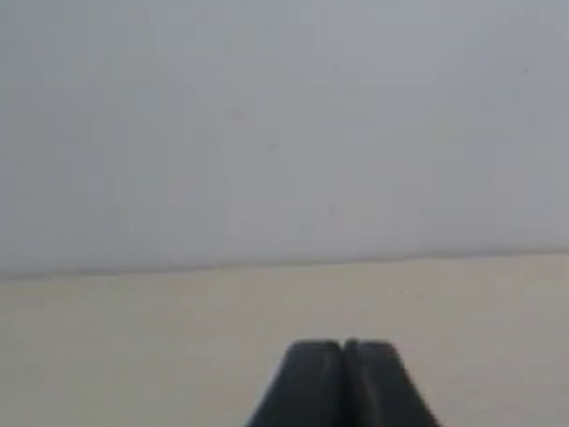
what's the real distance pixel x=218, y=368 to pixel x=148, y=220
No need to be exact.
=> Approx. 16 centimeters
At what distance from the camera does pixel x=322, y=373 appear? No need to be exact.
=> Approx. 10 centimeters
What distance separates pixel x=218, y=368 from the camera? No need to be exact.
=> Approx. 59 centimeters
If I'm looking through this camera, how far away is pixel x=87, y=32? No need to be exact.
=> Approx. 63 centimeters
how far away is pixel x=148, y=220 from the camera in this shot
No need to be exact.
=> Approx. 70 centimeters
